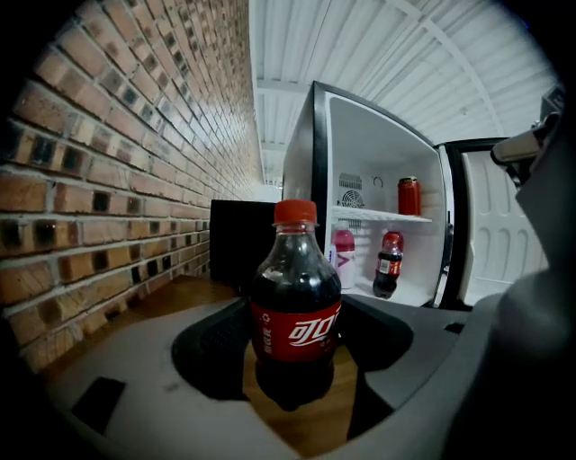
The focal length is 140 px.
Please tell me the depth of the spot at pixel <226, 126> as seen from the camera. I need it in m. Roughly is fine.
The spot at pixel <226, 126> sits about 0.71 meters away.
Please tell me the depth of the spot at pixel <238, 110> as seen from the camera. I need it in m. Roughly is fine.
The spot at pixel <238, 110> sits about 0.85 meters away.
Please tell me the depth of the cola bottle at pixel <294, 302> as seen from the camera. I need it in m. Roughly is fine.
The cola bottle at pixel <294, 302> sits about 0.06 meters away.
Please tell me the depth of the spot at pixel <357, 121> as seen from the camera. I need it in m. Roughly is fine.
The spot at pixel <357, 121> sits about 0.22 meters away.
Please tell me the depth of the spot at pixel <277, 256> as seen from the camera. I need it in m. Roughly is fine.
The spot at pixel <277, 256> sits about 0.07 meters away.
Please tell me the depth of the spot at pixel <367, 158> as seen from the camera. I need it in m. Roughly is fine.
The spot at pixel <367, 158> sits about 0.36 meters away.
